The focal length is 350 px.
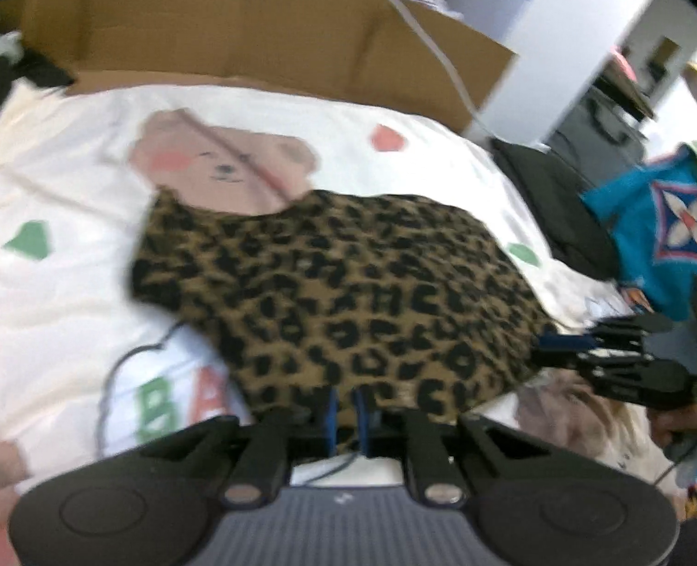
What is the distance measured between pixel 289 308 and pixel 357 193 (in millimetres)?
194

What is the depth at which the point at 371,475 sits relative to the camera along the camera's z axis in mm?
184

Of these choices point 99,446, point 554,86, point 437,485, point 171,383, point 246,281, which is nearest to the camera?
point 437,485

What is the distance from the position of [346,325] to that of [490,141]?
0.571 meters

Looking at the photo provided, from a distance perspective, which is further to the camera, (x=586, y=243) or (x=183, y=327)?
(x=586, y=243)

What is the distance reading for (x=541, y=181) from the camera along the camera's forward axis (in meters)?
0.534

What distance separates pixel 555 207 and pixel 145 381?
0.603 meters

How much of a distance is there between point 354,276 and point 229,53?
48.6 cm

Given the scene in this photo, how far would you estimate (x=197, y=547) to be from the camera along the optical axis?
0.128 ft

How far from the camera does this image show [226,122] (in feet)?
1.221

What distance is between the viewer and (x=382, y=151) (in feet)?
1.467

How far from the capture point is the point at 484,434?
3.13 inches

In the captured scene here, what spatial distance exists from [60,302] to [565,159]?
1111 mm

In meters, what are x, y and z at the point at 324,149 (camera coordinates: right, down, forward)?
(-0.029, -0.165, 0.403)

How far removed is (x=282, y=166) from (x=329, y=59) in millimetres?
288

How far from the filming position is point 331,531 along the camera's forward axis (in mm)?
47

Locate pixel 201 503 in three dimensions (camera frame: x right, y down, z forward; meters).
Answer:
(-0.028, 0.041, 0.051)

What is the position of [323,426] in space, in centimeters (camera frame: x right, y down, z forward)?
(-0.7, 4.1, 9.3)

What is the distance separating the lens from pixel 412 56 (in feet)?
1.584

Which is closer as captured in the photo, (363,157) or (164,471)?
(164,471)

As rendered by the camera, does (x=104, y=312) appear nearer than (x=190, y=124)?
Yes

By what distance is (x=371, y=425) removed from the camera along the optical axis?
0.316 feet

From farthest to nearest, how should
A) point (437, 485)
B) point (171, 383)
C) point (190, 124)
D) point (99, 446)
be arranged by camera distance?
point (190, 124) → point (171, 383) → point (99, 446) → point (437, 485)
